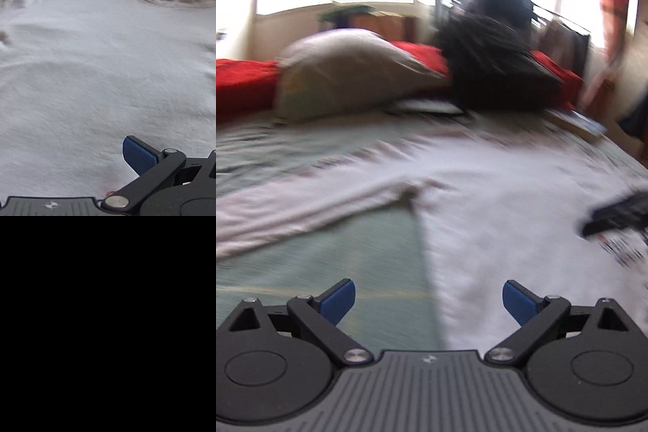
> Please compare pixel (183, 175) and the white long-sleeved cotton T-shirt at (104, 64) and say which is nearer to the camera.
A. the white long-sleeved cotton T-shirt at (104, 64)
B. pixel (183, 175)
B.
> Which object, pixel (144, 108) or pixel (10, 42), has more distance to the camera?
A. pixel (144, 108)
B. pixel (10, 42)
B.
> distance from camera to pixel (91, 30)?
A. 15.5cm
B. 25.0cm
B.
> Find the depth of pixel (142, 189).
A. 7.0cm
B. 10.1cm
A.
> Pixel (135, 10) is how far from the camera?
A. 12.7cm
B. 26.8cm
B.
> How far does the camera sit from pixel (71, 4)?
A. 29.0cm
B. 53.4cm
A.
